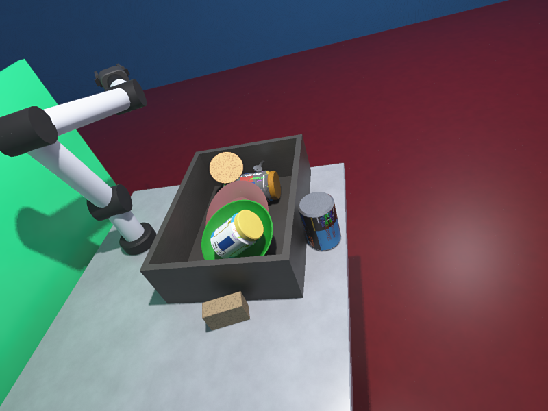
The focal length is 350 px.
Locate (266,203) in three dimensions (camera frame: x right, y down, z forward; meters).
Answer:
(-0.018, -0.005, 0.786)

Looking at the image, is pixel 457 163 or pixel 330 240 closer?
pixel 330 240

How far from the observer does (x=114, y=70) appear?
97.0 centimetres

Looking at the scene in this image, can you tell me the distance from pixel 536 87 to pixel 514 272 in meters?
1.49

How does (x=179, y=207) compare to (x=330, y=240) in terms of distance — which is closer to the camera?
(x=330, y=240)

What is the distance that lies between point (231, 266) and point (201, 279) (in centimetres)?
8.1

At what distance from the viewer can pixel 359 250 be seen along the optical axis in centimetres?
163.2

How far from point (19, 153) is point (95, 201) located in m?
0.19

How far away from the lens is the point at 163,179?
2.56 meters

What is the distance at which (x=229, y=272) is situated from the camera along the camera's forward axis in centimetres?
64.8

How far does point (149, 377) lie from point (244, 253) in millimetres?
295

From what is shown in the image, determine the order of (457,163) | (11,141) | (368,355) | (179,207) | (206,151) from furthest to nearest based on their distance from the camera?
(457,163), (368,355), (206,151), (179,207), (11,141)

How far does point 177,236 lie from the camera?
79.9 cm

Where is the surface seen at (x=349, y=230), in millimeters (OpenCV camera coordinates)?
(377, 125, 1737)

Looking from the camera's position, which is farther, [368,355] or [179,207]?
[368,355]

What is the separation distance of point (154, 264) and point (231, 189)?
10.05 inches

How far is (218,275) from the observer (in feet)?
2.16

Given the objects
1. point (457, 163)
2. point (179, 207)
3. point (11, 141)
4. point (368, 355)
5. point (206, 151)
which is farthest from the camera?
point (457, 163)

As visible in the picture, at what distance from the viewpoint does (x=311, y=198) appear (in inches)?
28.07

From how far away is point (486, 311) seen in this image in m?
1.28

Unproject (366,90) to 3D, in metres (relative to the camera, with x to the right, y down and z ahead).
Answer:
(0.723, -0.901, 2.734)

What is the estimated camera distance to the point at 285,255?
60.8 centimetres

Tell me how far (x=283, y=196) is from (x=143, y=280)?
39.8 centimetres
